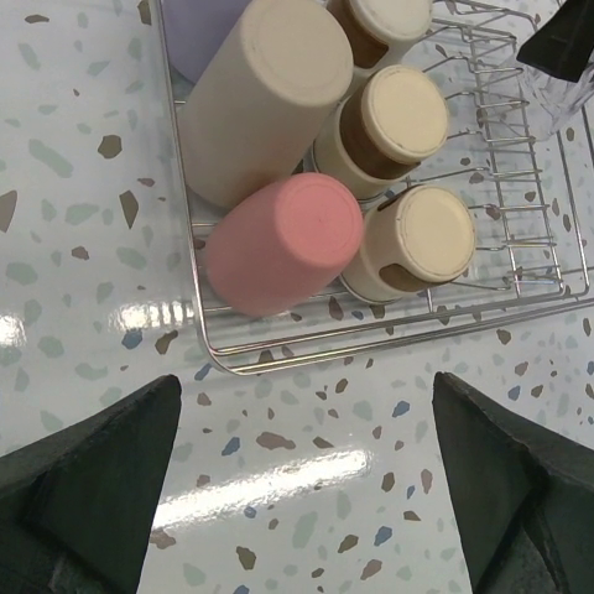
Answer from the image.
I'm wondering whether the pink cup at pixel (284, 244) is less wide than 90mm. Answer: Yes
Distance from the pink cup at pixel (284, 244) to the dish rack at pixel (564, 232)? Measure in millimeters. Just the number. Answer: 417
What distance separates the beige cup at pixel (418, 244) from the camera? Measure in millimeters. Just the number. Answer: 303
nearer the camera? the dish rack at pixel (564, 232) or the pink cup at pixel (284, 244) Answer: pink cup
